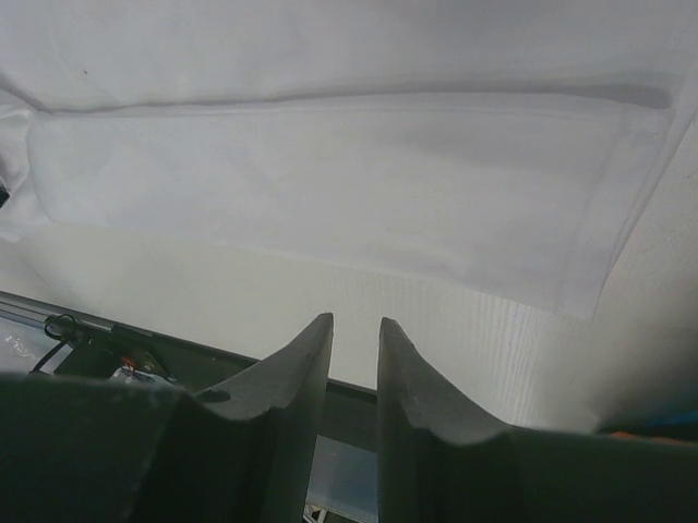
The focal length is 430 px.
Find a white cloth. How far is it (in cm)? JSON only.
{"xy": [503, 195], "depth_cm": 21.4}
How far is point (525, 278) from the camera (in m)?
0.25
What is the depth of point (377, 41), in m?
0.18
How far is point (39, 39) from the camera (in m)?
0.23
